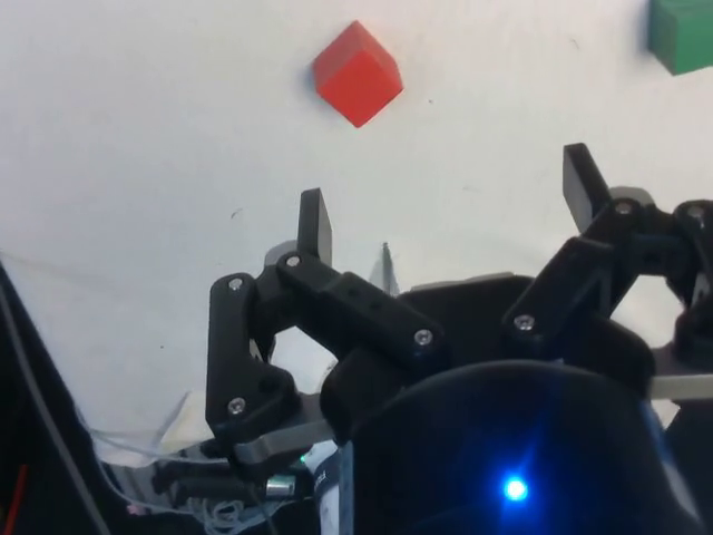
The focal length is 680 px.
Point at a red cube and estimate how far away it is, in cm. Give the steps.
Location: (357, 73)
Endpoints: (328, 46), (384, 106)
Span in the image = √((384 − 328)² + (106 − 46)²) = 82 px
Real span ≈ 6.6 cm
Distance = focal length × real span ÷ span in the image = 680 × 6.6 ÷ 82 = 54.7 cm
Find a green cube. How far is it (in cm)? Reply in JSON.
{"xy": [682, 33], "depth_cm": 51.6}
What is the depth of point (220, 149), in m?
0.604
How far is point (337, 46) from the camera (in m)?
0.533
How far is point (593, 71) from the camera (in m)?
0.587
